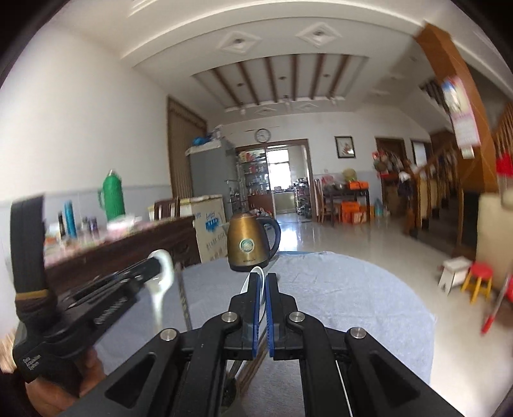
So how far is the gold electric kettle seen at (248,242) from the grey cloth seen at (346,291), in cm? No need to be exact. approx. 37cm
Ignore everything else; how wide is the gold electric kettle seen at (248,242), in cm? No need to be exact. approx. 20cm
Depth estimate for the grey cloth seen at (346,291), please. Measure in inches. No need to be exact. approx. 19in
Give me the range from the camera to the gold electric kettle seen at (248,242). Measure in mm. approx. 692mm
